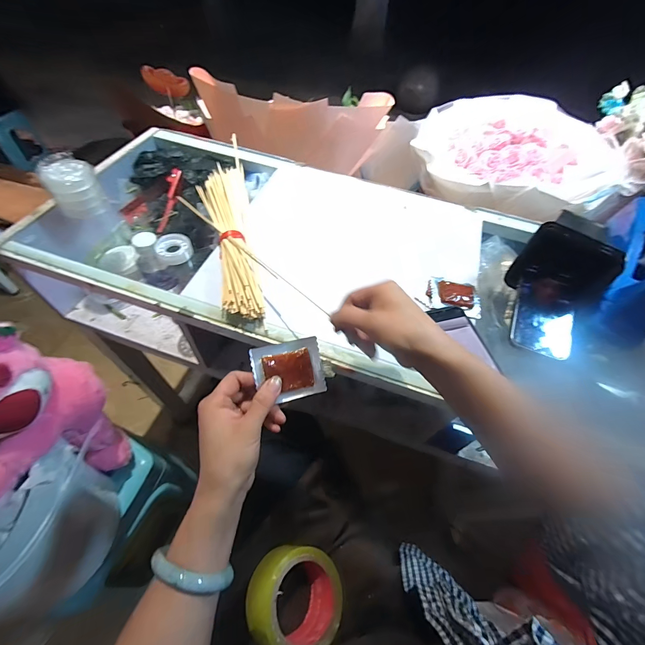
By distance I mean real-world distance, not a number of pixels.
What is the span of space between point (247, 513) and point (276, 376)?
22.0cm

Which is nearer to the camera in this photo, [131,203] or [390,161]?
[131,203]

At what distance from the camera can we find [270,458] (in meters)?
0.458

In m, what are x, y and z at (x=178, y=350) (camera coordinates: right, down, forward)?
(-0.259, 0.050, 0.572)

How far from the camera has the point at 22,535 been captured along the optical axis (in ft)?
1.200

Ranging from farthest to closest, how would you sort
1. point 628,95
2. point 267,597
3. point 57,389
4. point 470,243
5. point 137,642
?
point 628,95
point 470,243
point 57,389
point 267,597
point 137,642

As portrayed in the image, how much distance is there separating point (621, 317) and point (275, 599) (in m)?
0.536

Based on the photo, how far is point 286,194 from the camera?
61.0 cm

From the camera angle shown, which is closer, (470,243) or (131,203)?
(470,243)

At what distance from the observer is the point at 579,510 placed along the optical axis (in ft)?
0.815

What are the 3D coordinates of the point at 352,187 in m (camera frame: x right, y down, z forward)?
(0.057, -0.259, 0.613)

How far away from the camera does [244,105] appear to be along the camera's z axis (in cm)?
75.1

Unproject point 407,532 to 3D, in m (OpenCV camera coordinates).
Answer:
(0.247, 0.610, 0.928)

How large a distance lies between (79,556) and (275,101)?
911 millimetres

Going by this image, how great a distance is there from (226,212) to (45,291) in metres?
0.356

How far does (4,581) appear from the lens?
1.178 feet

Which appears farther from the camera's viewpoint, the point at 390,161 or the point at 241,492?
the point at 390,161

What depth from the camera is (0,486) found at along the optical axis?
1.186 feet

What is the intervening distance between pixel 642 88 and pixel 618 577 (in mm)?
1397

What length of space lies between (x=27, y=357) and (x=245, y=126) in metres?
0.682

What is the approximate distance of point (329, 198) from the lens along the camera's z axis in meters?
0.614

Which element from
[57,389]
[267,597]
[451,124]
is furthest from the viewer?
[451,124]

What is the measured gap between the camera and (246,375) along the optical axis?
0.326 meters
